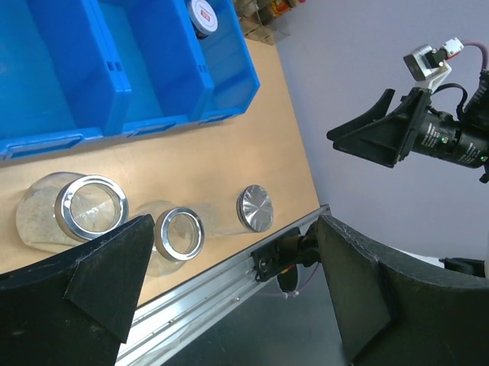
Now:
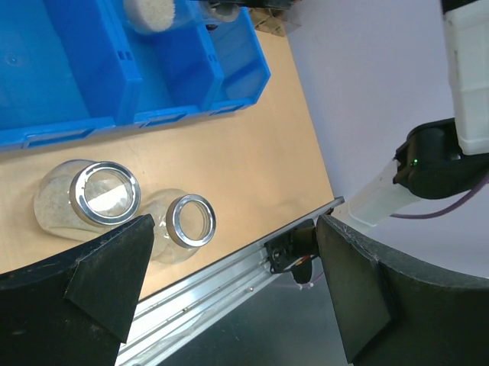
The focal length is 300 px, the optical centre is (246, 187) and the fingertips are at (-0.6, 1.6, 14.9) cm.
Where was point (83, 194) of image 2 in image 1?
[69, 208]
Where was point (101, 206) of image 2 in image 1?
[87, 221]
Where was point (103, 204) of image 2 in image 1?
[89, 219]
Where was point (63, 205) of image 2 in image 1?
[46, 218]
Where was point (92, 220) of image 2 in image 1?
[77, 236]
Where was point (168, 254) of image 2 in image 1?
[155, 266]
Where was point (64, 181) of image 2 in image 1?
[48, 192]
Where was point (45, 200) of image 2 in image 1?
[28, 213]
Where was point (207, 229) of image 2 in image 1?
[195, 242]
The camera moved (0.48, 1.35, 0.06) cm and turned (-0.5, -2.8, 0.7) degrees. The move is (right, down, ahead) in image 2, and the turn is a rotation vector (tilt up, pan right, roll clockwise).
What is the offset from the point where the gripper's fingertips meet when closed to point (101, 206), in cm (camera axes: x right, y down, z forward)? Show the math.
Same point in image 1: (87, 221)
Lens distortion: small
Without the rotation = (87, 221) rotated by (0.5, 2.8, -0.7) degrees = (106, 219)
Parallax in y = 219 - 206 = 13 px
Pixels from centre = 219 - 187 = 32 px
Depth = (focal length · move down - pixels from centre · move ahead) / parallax = (300 · 1.35 - 32 · 0.06) / 13 = (405 - 1.92) / 13 = 403.08 / 13 = 31.0 cm
Right of the camera ≈ -15.2 cm
Down from the camera ≈ 2.0 cm
Offset = (right, down, depth) - fingertips = (-15.2, 2.0, 31.0) - (-0.6, 1.6, 14.9) = (-14.6, 0.4, 16.1) cm
Between the fingers? no
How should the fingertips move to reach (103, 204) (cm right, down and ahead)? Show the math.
Same point in image 1: (89, 219)
Lens distortion: small
Without the rotation = (89, 219) rotated by (0.5, 2.8, -0.7) degrees = (108, 217)
Parallax in y = 217 - 204 = 13 px
Pixels from centre = 217 - 187 = 30 px
Depth = (focal length · move down - pixels from centre · move ahead) / parallax = (300 · 1.35 - 30 · 0.06) / 13 = (405 - 1.8) / 13 = 403.2 / 13 = 31.0 cm
Right of the camera = (x - centre x) · depth / focal length = (103 - 246) · 31.0 / 300 = -14.8 cm
Down from the camera = (y - centre y) · depth / focal length = (204 - 187) · 31.0 / 300 = 1.8 cm
Offset = (right, down, depth) - fingertips = (-14.8, 1.8, 31.0) - (-0.6, 1.6, 14.9) = (-14.2, 0.2, 16.1) cm
Between the fingers? no
